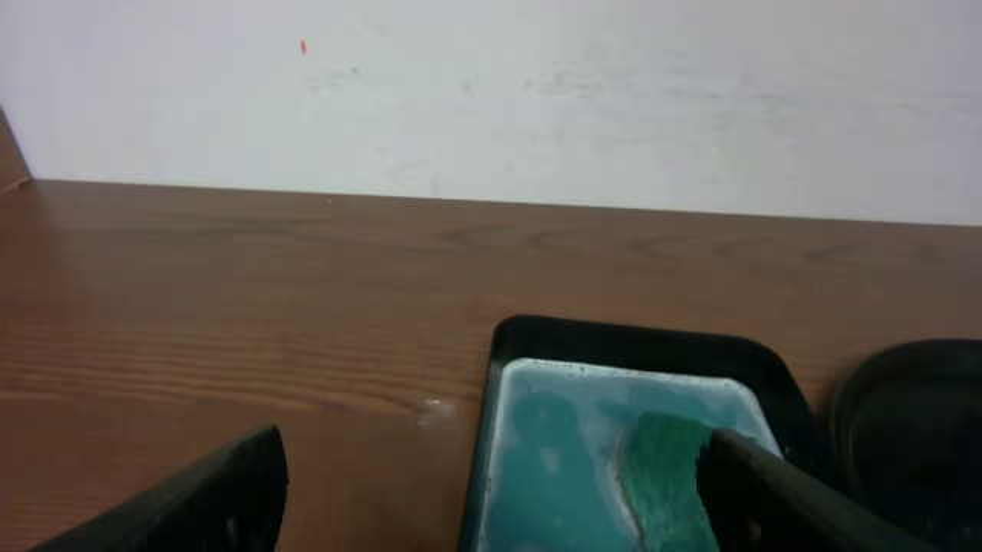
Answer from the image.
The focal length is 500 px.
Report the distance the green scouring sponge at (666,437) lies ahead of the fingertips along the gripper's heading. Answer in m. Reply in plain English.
Measured along the approach axis, the fingertips are short of the green scouring sponge at (666,437) by 0.131 m.
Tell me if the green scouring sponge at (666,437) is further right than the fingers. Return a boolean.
true
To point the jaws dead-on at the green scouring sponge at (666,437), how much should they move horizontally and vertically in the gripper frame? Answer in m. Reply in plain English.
To line the gripper up with the green scouring sponge at (666,437) in its own frame, it should move 0.092 m to the right and 0.123 m down.
